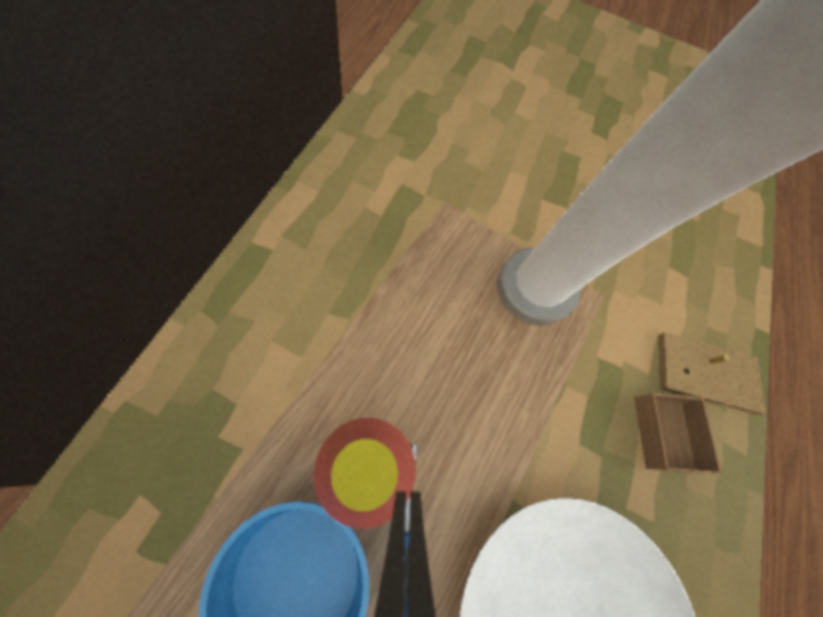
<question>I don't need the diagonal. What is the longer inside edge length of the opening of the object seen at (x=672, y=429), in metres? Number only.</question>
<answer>0.065</answer>
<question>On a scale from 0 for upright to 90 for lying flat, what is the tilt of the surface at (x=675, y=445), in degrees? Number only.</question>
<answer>90</answer>
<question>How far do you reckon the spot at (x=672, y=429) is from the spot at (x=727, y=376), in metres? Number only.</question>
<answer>0.091</answer>
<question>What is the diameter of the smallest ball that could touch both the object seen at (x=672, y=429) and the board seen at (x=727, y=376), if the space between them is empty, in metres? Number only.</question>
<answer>0.007</answer>
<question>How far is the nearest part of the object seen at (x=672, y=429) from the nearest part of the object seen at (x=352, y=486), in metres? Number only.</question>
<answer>0.241</answer>
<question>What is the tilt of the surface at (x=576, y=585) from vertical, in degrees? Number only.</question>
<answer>90</answer>
